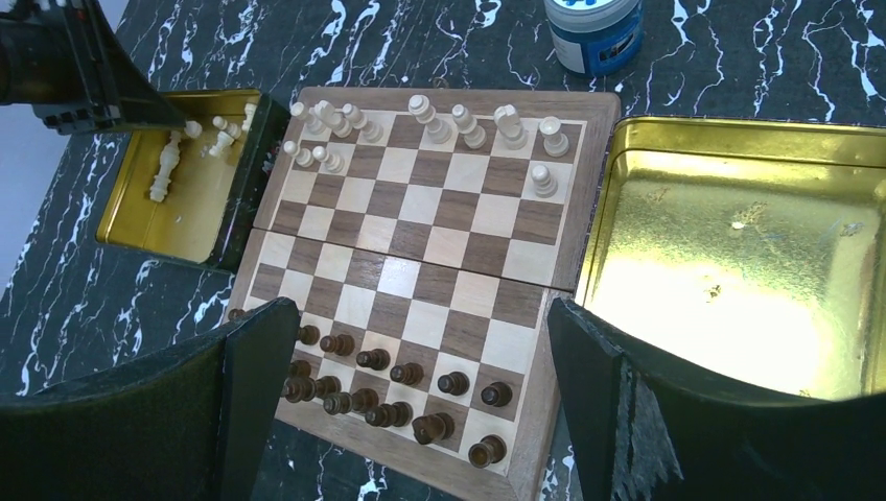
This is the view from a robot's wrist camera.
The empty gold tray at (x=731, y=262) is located 8.9 inches from the end effector's fingertips.
